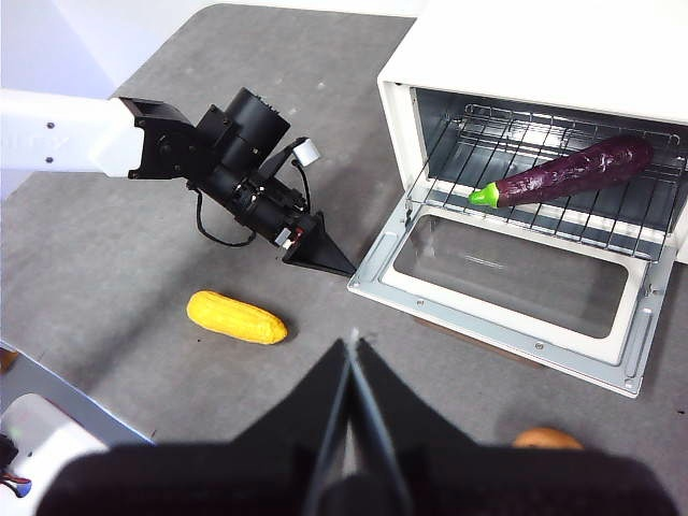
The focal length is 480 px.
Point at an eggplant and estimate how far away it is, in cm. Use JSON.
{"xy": [607, 163], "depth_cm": 45.1}
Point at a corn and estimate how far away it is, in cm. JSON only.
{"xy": [220, 314], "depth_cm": 56.0}
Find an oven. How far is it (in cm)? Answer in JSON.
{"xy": [498, 88], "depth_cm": 41.8}
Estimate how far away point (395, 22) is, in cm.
86.5
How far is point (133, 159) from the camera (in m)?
0.413
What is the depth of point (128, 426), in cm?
55.6
